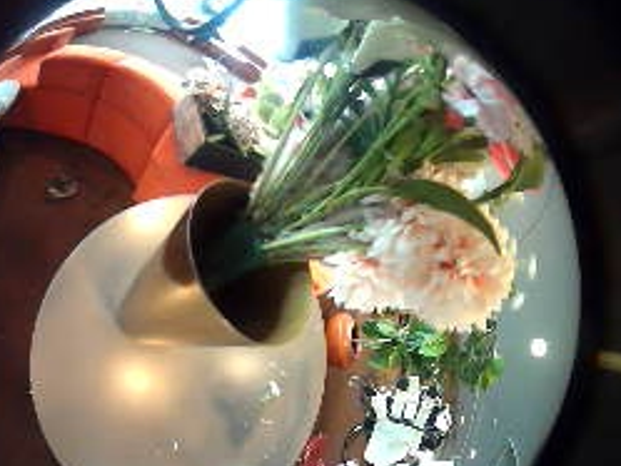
Relative to the camera, pixel 103,153 sits at a depth of 716 mm.
The camera is separated from pixel 305,352 by 573 mm.
The z-distance from the camera to pixel 168,424 is 132 mm.
In this photo, of pixel 175,404 and pixel 140,208, the one closer to the camera is pixel 175,404.
Relative to the camera, pixel 260,362 sits at a depth of 379 mm.
Along the camera's viewing axis, pixel 168,454 is 94 mm out.
